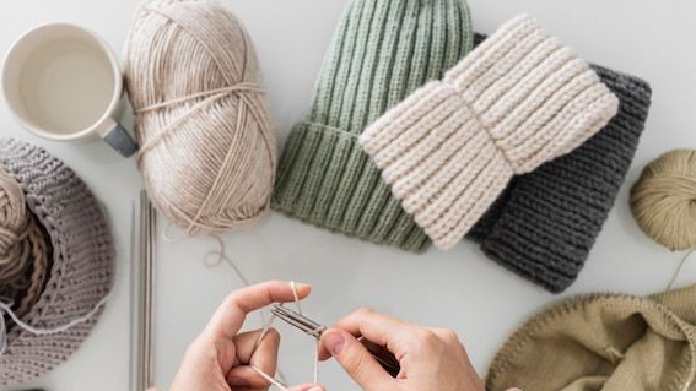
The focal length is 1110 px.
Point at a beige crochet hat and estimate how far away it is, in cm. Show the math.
Location: (487, 126)
Endpoints: (392, 190), (581, 60)
Size in the image = √((581 - 392)² + (190 - 60)²) = 229 px
Actual size ≈ 20.5 cm
Distance = focal length × actual size / size in the image = 1110 × 20.5 / 229 = 99.4 cm
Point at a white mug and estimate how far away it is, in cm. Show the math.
Location: (65, 86)
Endpoints: (16, 41), (135, 150)
Size in the image = √((135 - 16)² + (150 - 41)²) = 161 px
Actual size ≈ 14.3 cm
Distance = focal length × actual size / size in the image = 1110 × 14.3 / 161 = 98.6 cm
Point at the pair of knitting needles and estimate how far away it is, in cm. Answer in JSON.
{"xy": [143, 296], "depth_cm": 104.5}
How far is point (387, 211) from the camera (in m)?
1.006
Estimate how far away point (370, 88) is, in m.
0.992
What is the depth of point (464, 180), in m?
0.990
